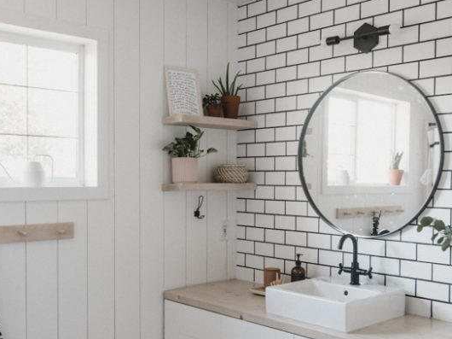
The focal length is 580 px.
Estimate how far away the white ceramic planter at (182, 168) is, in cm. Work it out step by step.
Edges: (170, 170), (198, 170)
Actual span ~ 15.6 cm
Apparent span = 198 - 170 = 28 px
Depth = focal length * actual span / apparent span = 580 * 15.6 / 28 = 323.1 cm
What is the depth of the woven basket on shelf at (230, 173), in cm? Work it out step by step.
Edges: (212, 173), (249, 173)
Actual span ~ 22.1 cm
Apparent span = 249 - 212 = 37 px
Depth = focal length * actual span / apparent span = 580 * 22.1 / 37 = 346.4 cm
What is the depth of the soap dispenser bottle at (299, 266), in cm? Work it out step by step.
Edges: (296, 254), (299, 281)
Actual span ~ 15.1 cm
Apparent span = sqrt((299 - 296)**2 + (281 - 254)**2) = 27 px
Depth = focal length * actual span / apparent span = 580 * 15.1 / 27 = 324.4 cm
